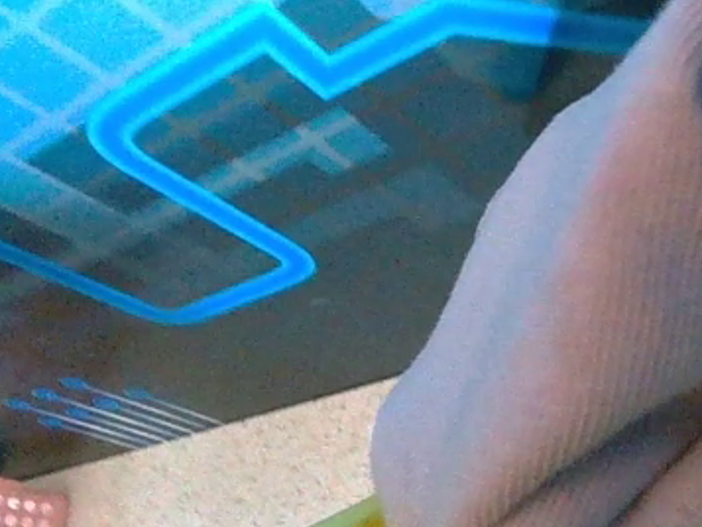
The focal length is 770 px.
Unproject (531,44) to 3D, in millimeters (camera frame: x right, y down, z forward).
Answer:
(65, -79, 270)

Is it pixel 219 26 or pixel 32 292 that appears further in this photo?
pixel 32 292

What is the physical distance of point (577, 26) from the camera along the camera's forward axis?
261mm

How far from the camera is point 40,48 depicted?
0.29 m

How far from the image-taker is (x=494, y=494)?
5.9 centimetres

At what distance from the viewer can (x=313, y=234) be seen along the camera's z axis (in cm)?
39.1

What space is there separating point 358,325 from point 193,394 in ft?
0.58

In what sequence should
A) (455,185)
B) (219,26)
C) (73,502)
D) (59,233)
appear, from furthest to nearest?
(73,502), (59,233), (455,185), (219,26)

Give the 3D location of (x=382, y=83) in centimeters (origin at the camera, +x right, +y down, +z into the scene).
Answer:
(1.2, -6.9, 29.3)

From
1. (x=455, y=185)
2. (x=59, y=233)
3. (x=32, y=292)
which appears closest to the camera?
(x=455, y=185)

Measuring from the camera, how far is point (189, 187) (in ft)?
1.18

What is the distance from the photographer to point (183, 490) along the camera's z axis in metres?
0.65

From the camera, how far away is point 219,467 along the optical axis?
2.071 ft

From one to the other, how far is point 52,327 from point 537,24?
14.22 inches

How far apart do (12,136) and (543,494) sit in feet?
1.06

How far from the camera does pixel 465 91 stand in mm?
294

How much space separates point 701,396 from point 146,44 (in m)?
0.26

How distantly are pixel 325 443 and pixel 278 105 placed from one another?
0.32 meters

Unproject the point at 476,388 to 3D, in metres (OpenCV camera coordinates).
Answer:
(0.011, 0.010, 0.064)

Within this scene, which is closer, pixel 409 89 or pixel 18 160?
pixel 409 89

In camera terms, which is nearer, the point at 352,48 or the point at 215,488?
the point at 352,48

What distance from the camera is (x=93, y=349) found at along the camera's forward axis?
1.723 feet
